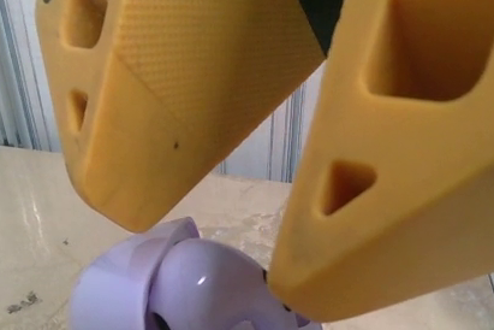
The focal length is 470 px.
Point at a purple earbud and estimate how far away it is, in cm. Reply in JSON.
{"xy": [208, 287], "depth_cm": 6.0}
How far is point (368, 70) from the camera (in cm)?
4.4
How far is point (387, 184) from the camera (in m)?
0.04
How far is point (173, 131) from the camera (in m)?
0.08
